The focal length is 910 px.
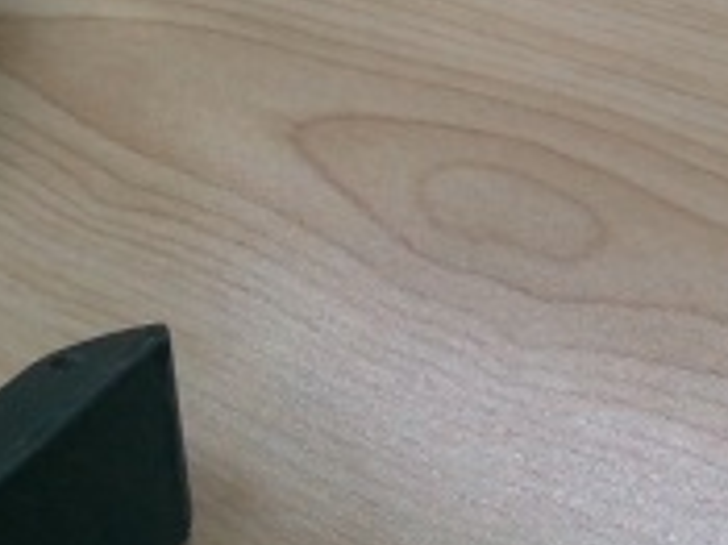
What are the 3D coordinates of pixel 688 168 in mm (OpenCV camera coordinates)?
(43, -14, 116)

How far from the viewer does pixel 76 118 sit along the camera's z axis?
0.443 feet

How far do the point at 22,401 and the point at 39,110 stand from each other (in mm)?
71

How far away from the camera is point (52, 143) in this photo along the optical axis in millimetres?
133

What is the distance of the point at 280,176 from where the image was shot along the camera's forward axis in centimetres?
12.5

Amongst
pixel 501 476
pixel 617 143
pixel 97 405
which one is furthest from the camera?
pixel 617 143

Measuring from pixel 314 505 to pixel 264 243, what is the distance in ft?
0.116

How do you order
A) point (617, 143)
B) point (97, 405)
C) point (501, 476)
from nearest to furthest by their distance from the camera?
point (97, 405) → point (501, 476) → point (617, 143)

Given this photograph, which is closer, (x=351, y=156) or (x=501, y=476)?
(x=501, y=476)

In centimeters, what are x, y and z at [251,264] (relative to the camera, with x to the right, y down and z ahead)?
(-1.3, -0.1, 11.8)

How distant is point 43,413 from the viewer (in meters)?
0.073

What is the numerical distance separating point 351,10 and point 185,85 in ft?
0.088

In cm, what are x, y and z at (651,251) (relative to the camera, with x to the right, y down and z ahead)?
(3.6, -0.3, 11.0)

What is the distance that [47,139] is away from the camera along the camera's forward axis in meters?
0.134

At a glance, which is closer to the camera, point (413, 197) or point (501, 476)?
point (501, 476)

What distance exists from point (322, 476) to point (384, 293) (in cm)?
2.4

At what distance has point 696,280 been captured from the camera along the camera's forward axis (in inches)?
4.21

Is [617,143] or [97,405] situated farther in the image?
[617,143]

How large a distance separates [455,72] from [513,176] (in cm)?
2.0

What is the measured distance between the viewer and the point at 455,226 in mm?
116

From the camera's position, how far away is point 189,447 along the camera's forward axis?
0.106m

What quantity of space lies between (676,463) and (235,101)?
0.256ft

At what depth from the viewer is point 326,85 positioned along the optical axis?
132mm
